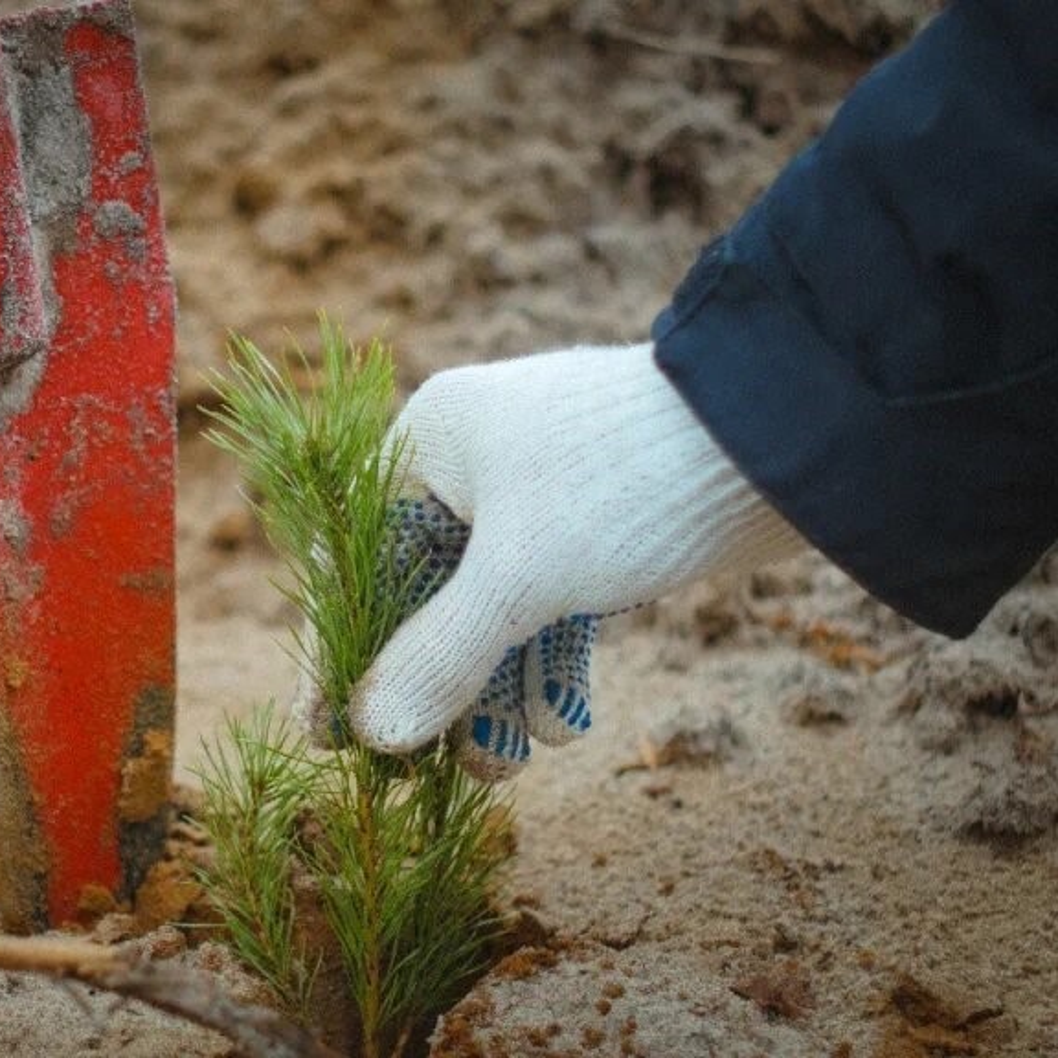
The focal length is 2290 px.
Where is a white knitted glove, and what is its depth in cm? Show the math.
Pixel: (550, 537)
Endpoints: (392, 750), (667, 382)
Apparent size = √((667 − 392)² + (750 − 382)²) = 459 px
Actual size ≈ 14.5 cm
Depth = focal length × actual size / apparent size = 2290 × 14.5 / 459 = 72.3 cm
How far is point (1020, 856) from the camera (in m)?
0.820
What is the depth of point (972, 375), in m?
0.688
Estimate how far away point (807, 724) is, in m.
0.930
